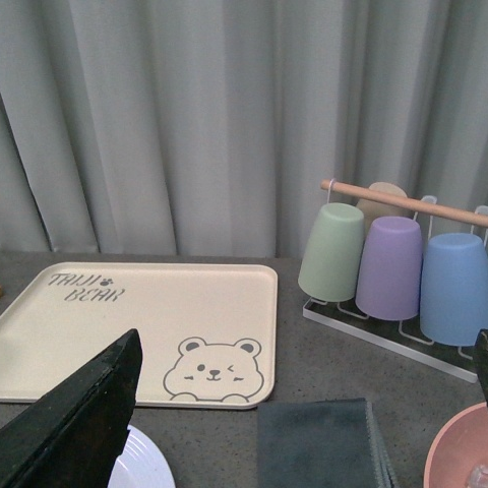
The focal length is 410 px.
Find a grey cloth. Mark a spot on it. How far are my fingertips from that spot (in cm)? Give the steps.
Where the fingertips would meet: pixel (297, 340), depth ~ 10.0 cm
Grey cloth: pixel (320, 441), depth ~ 38.9 cm
Ahead = object depth - fingertip depth = 38.9 - 10.0 = 28.9 cm
Right of the fingertips ~ 4.5 cm
Down from the fingertips ~ 16.4 cm
Total distance = sqrt(ahead**2 + right**2 + down**2) = sqrt(28.9**2 + 4.5**2 + 16.4**2) = 33.5 cm
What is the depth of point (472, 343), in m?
0.424
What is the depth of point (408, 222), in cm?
45.8
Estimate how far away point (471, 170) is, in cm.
62.0
